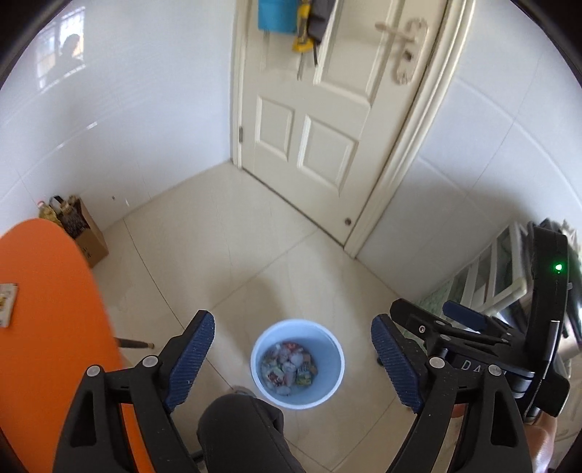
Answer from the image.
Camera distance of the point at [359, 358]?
Roughly 812 mm from the viewpoint.
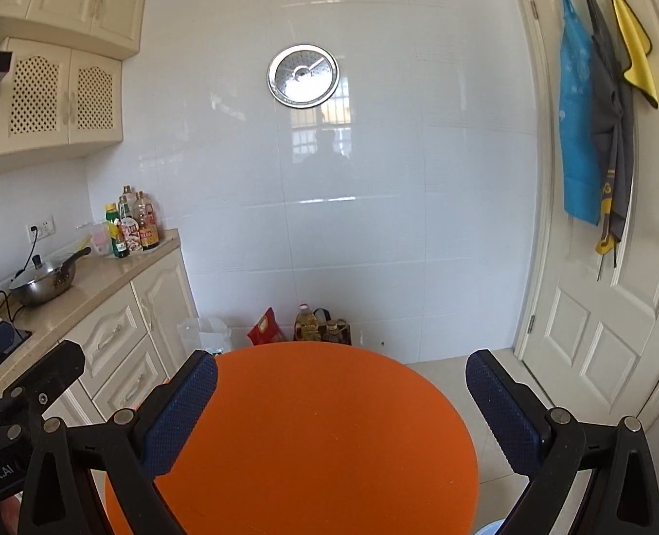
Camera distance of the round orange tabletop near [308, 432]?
Roughly 417 mm from the viewpoint.
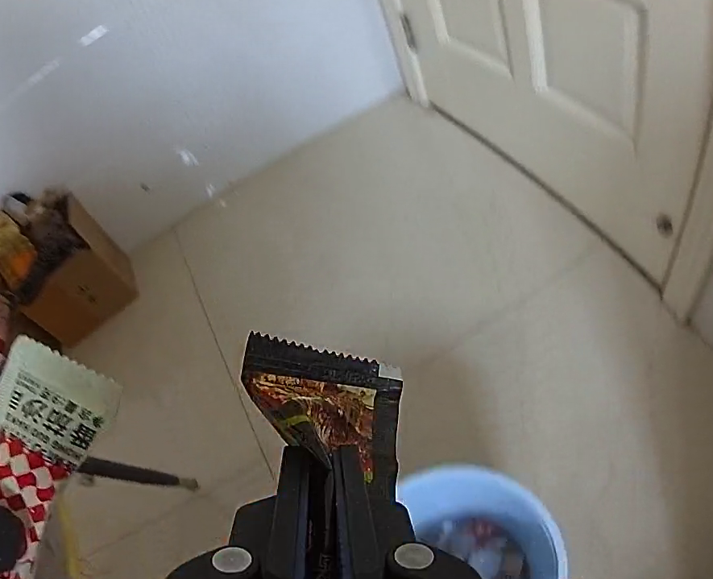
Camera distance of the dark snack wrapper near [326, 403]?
Roughly 112 mm from the viewpoint.
